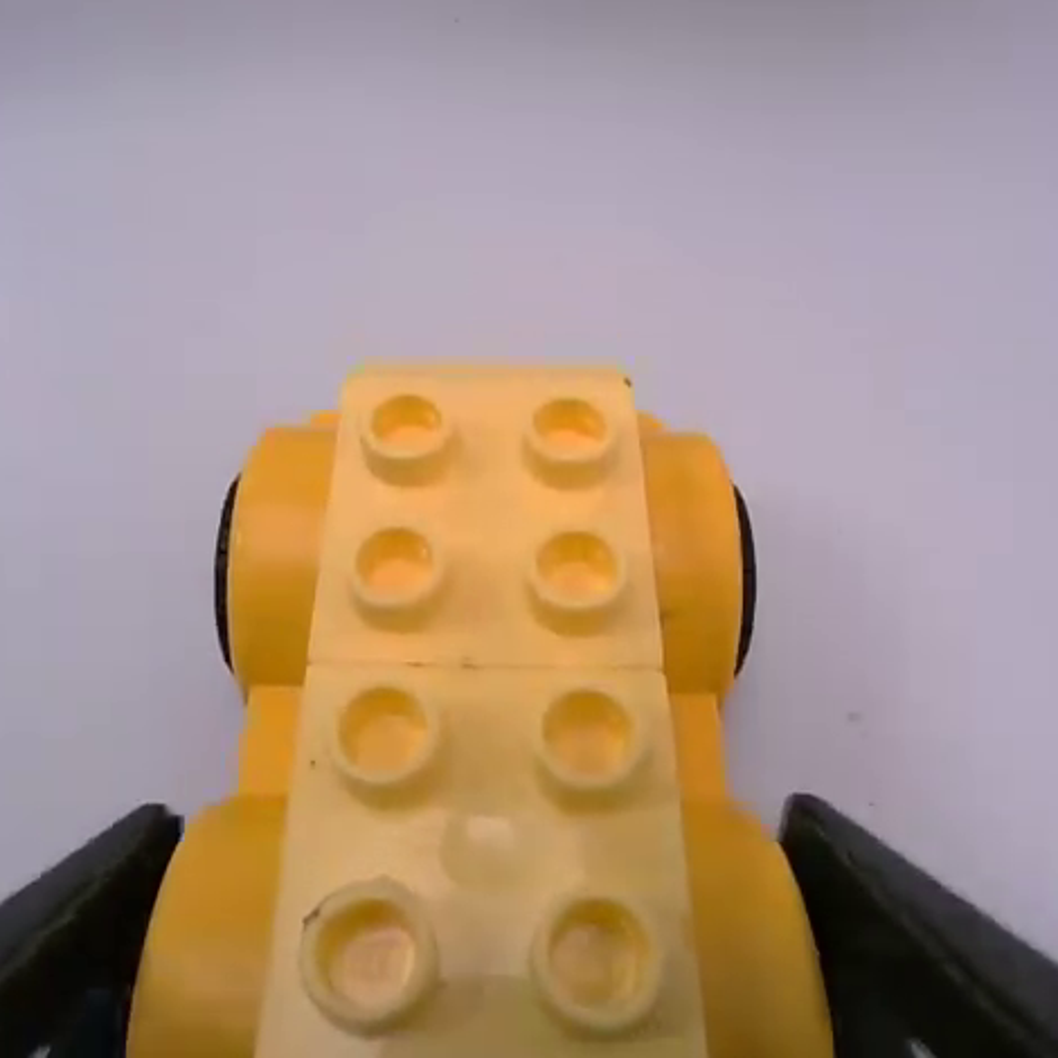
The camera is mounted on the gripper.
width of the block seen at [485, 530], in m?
About 0.031 m.
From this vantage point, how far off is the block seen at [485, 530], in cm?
About 8.5 cm.
